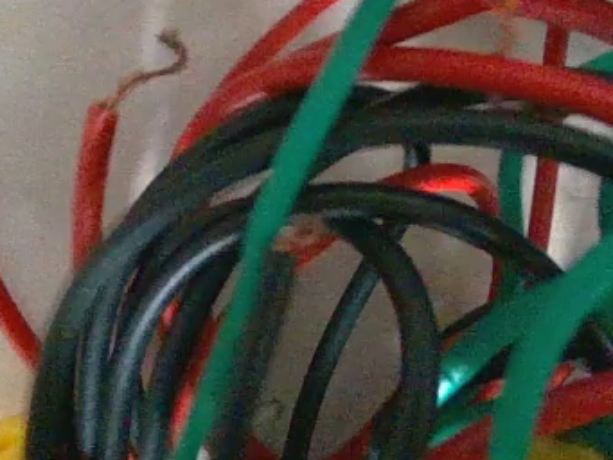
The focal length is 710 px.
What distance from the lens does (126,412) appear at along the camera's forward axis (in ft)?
0.252

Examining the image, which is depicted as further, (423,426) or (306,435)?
(306,435)

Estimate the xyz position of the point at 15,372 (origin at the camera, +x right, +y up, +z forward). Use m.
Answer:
(-0.039, -0.019, 0.093)

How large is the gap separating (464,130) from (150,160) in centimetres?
4.5

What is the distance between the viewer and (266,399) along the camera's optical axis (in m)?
0.103

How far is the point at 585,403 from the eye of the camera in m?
0.072

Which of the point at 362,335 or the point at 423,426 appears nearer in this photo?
the point at 423,426

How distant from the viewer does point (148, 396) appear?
3.07 inches

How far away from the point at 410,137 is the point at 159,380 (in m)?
0.038

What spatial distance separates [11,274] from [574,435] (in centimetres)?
7.1

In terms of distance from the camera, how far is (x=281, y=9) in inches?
4.06

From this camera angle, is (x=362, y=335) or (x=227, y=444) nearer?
(x=227, y=444)

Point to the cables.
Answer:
(279, 275)

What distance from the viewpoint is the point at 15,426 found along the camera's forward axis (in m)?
0.084

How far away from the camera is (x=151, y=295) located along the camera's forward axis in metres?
0.075

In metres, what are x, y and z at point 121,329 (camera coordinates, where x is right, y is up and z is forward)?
(-0.020, -0.011, 0.077)

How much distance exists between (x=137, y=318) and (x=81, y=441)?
0.015 meters

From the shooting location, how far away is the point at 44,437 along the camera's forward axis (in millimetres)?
75
